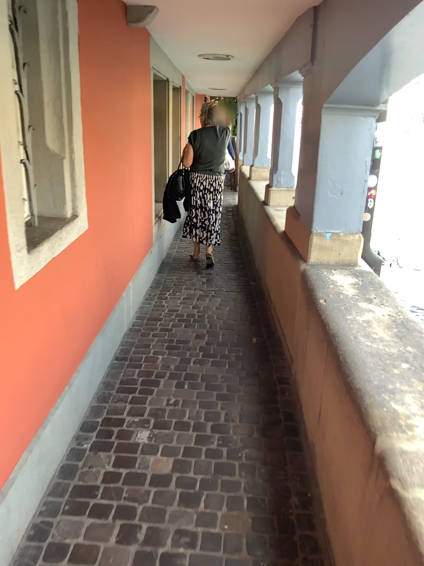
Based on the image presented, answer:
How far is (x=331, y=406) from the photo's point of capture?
5.81 feet

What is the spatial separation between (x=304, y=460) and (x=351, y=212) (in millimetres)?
1384

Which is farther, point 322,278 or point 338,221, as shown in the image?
point 338,221

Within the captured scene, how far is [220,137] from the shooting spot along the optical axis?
4.68 metres

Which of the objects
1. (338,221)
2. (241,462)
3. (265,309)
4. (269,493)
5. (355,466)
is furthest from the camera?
(265,309)

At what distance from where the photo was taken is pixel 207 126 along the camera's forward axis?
4672 millimetres

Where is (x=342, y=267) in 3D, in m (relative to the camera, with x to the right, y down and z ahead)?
(0.74, -0.05, 2.65)

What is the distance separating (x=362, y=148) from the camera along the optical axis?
2.57 m

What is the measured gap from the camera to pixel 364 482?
1303 millimetres

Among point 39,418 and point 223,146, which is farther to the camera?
point 223,146

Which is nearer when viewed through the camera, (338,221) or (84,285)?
(84,285)

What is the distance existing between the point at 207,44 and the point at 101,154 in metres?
2.10

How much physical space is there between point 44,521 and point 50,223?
115 cm

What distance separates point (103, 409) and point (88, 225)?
0.95 metres

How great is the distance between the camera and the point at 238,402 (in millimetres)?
2547

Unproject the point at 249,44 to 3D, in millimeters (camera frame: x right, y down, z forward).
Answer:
(334, -2019, 4070)

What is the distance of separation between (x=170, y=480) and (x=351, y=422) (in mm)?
888

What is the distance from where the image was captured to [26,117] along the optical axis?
1.95 meters

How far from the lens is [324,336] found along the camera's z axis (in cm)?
202

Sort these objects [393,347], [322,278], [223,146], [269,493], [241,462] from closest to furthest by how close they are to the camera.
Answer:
[393,347]
[269,493]
[241,462]
[322,278]
[223,146]

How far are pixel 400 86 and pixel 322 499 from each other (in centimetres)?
173

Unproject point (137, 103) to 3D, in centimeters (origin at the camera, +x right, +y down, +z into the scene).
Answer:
(-50, -117, 316)

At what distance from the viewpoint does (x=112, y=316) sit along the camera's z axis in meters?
2.97
